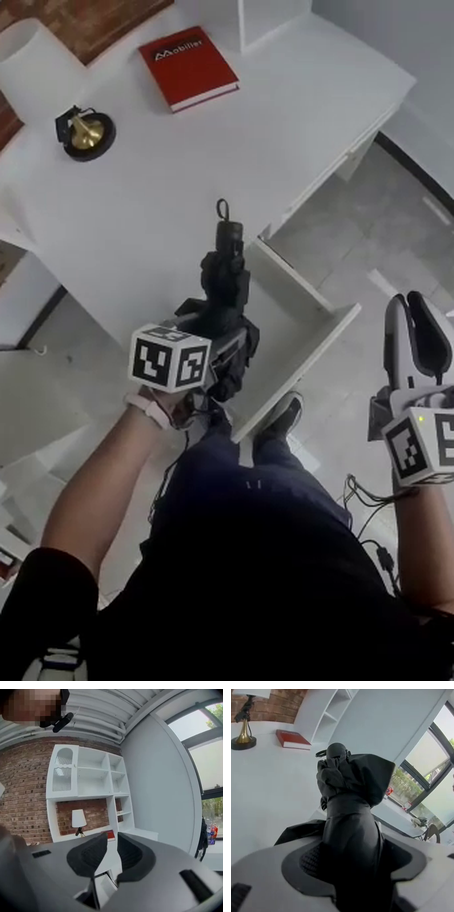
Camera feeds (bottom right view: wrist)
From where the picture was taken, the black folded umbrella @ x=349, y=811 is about 3.3 in away.
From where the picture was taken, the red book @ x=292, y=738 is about 15.9 in away.
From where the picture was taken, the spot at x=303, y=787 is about 11.0 in away.
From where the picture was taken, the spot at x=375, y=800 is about 3.7 in away.
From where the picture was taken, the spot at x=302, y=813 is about 8.8 in away.
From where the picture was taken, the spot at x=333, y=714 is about 22.9 in away.
